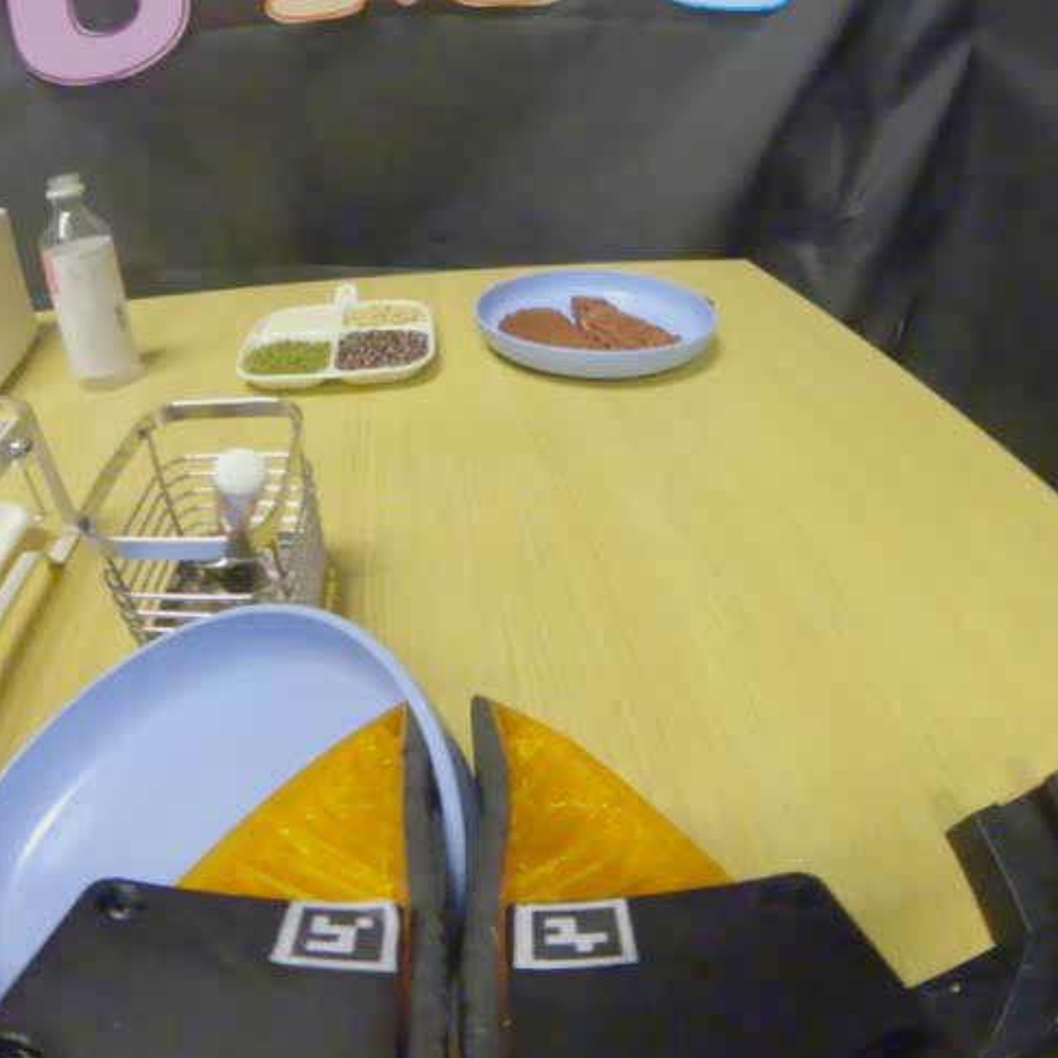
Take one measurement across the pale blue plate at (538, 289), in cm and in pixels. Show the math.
Real size: about 20.6 cm
Opposite edges: (479, 324), (715, 324)
Size in the image = 715 - 479 = 236 px
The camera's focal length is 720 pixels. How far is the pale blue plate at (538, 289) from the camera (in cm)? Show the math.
Depth = focal length * real size / size in the image = 720 * 20.6 / 236 = 62.8 cm
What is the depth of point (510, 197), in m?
0.820
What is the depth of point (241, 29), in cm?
68.6
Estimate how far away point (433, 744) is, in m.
0.113
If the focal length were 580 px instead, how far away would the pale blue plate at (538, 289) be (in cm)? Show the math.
Depth = focal length * real size / size in the image = 580 * 20.6 / 236 = 50.6 cm
